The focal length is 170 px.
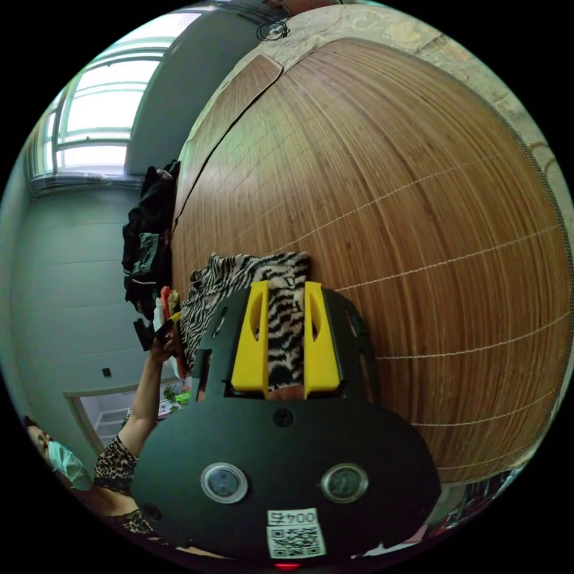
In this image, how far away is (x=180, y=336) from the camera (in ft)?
2.085
